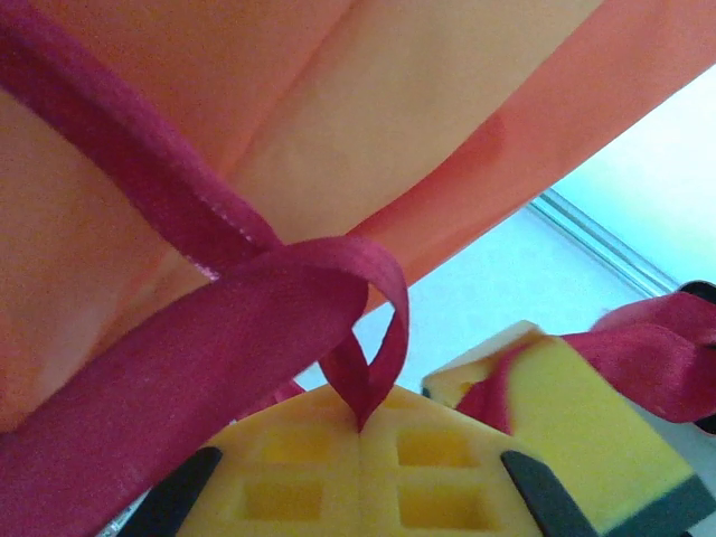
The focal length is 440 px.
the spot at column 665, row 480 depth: 3 inches.
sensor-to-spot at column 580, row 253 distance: 27 inches.
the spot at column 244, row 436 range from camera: 3 inches.
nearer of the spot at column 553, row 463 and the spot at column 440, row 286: The spot at column 553, row 463.
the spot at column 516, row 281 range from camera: 26 inches.
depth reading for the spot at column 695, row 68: 4 inches.
